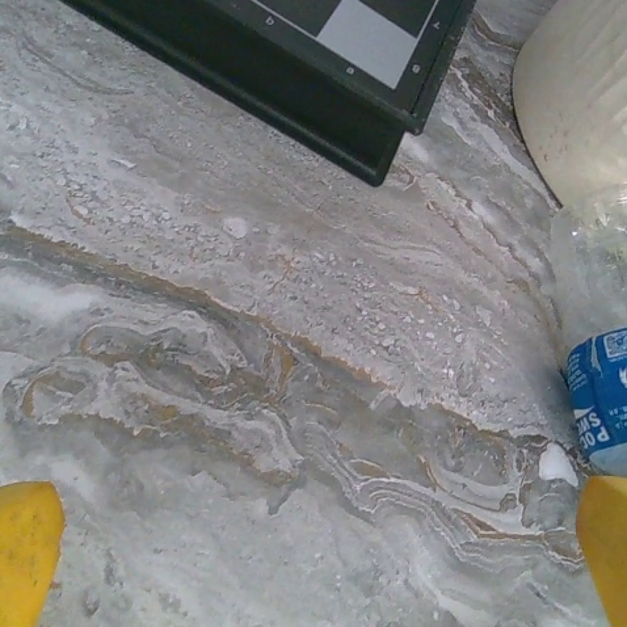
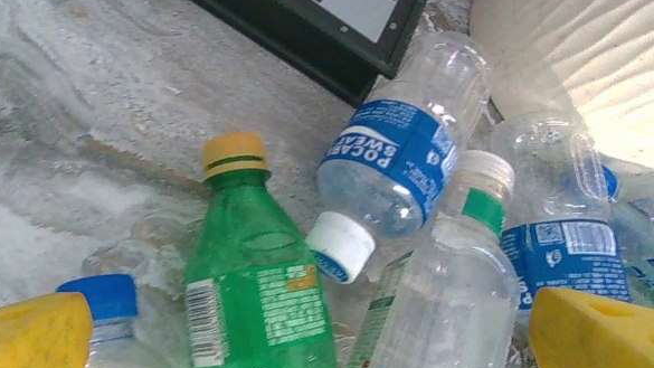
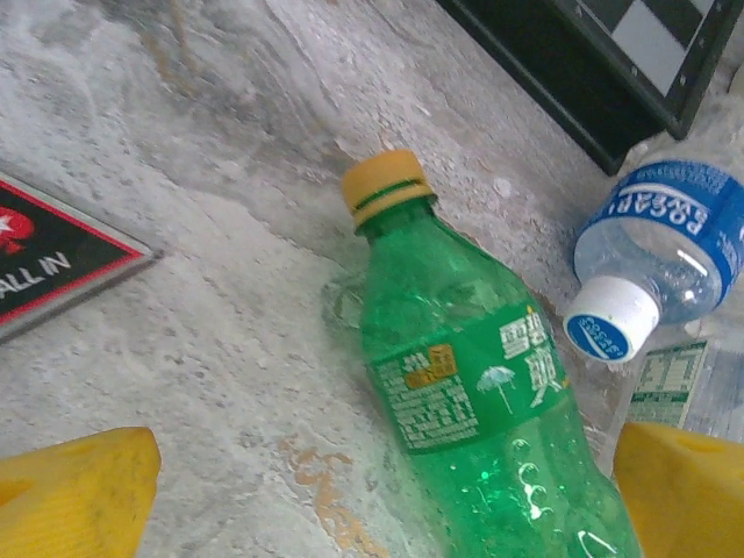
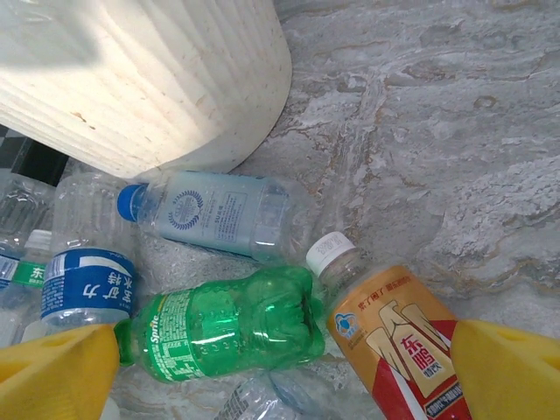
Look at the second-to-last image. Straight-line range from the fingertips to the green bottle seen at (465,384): 4.2 centimeters.
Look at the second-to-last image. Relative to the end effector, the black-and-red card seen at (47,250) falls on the left.
